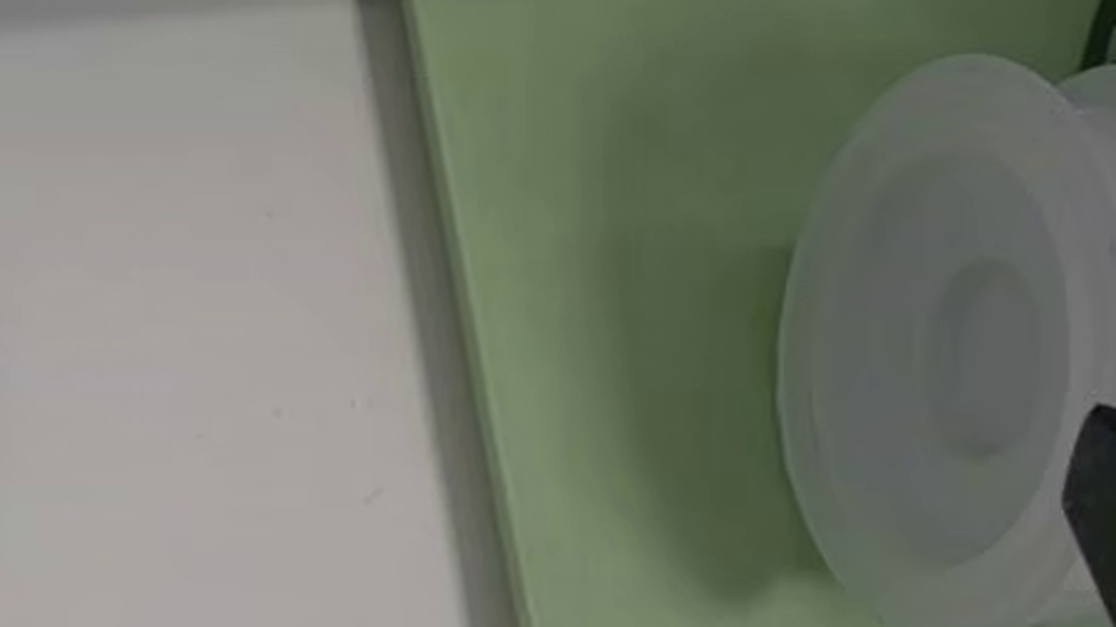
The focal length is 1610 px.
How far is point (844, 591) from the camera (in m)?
0.334
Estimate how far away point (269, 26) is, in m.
0.334
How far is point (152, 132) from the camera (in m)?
0.324
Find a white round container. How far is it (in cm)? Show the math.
Location: (1050, 263)
Edges: (1034, 626), (1058, 86)
Span in the image = √((1058 − 1034)² + (626 − 86)²) = 541 px
Real span ≈ 8.8 cm
Depth = focal length × real span / span in the image = 1610 × 8.8 / 541 = 26.2 cm
